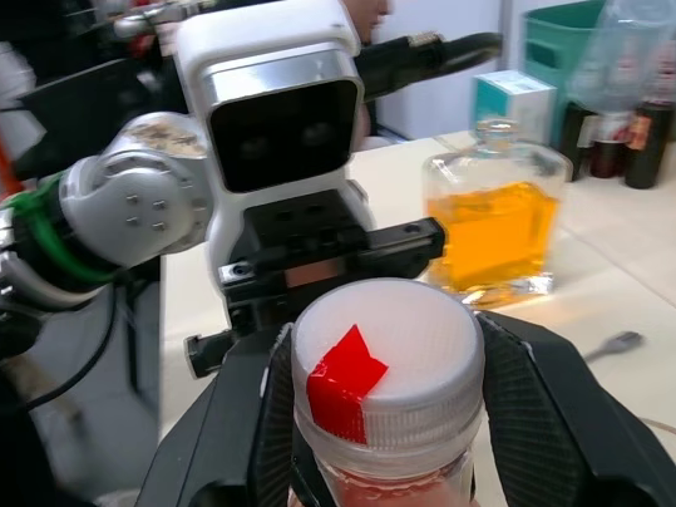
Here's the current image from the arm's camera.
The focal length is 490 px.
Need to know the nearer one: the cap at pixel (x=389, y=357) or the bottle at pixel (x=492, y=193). The cap
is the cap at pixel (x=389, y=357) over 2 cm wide Yes
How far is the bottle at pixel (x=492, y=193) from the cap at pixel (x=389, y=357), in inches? Approximately 11.6 in
